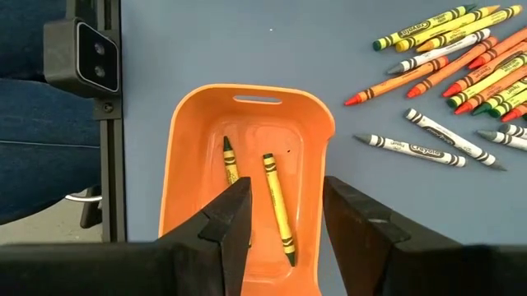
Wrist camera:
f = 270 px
The TCP must translate sideways to align with the yellow-green crayon at x=269, y=164, by 0.6 cm left.
From the lens, the orange tray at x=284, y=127 is about 22.4 cm away.
From where the picture was taken, the yellow-green crayon at x=269, y=164 is about 21.6 cm away.
